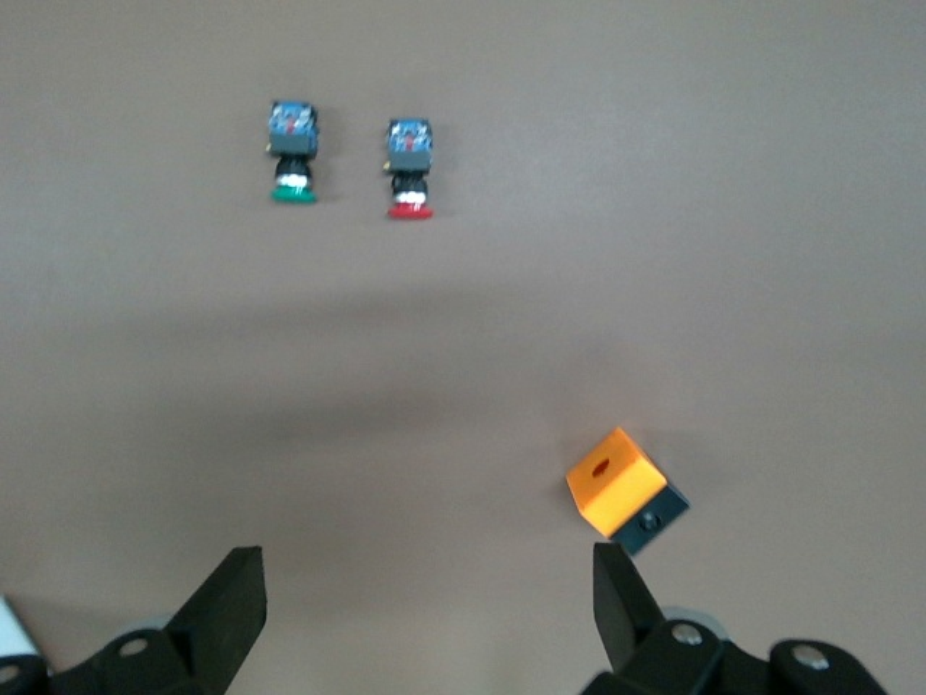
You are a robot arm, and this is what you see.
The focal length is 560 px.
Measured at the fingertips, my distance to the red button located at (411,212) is 14.1 inches.
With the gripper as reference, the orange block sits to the right.
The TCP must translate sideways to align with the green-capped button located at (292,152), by 5.1 inches to the left.
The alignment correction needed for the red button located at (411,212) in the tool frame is 1.3 inches to the left and 5.5 inches up.
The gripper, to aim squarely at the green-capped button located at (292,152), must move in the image up.
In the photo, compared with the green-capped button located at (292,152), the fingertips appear lower.
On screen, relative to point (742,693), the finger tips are higher.
